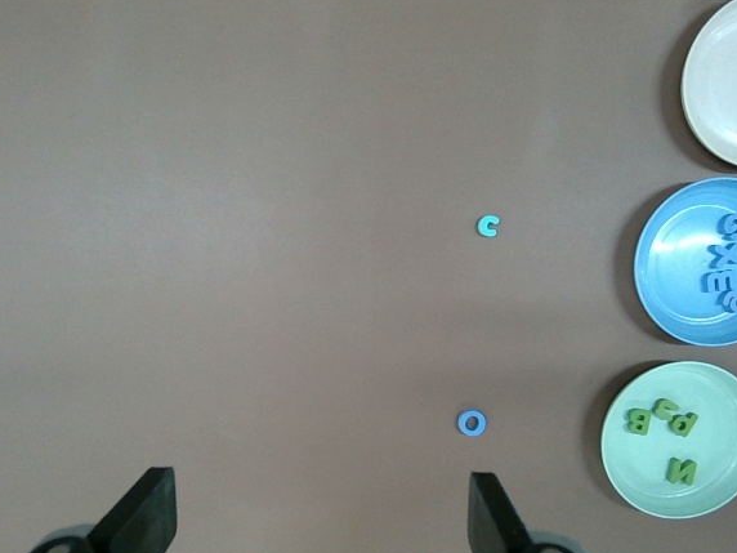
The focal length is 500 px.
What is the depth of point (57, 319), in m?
0.607
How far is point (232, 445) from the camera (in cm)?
62.5
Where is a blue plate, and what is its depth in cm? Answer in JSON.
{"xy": [698, 272], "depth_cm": 60.4}
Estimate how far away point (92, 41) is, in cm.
57.5
